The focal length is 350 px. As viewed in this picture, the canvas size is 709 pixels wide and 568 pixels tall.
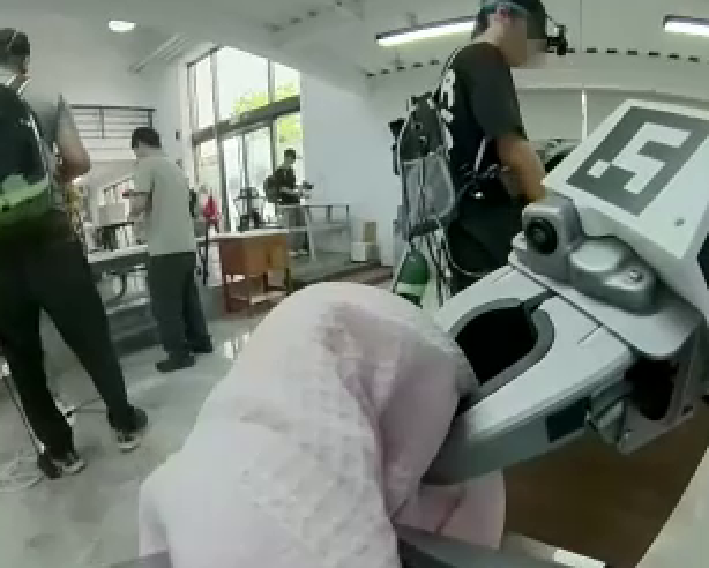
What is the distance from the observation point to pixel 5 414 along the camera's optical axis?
1.390 meters

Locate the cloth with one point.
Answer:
[294,504]

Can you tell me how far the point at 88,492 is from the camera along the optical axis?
36.99 inches

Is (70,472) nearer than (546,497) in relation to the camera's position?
No

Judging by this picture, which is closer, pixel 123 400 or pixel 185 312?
pixel 123 400

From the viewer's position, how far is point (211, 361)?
216.9 cm

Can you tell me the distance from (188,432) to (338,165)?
4.800 m

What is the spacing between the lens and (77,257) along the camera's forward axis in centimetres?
110.3

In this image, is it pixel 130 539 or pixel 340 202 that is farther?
pixel 340 202

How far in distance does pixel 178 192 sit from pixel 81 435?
158.2cm

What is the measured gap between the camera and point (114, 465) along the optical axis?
1117 mm

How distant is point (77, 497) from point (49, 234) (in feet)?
3.247

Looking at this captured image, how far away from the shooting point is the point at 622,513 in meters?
0.535

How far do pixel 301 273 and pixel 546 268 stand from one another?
13.552ft

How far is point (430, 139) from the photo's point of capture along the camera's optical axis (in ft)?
3.334

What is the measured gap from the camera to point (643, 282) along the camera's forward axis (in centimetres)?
11.2

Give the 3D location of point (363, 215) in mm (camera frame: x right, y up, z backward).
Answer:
(145, 1053, -5465)

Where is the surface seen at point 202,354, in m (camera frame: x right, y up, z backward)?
(-1.078, -0.473, -2.289)
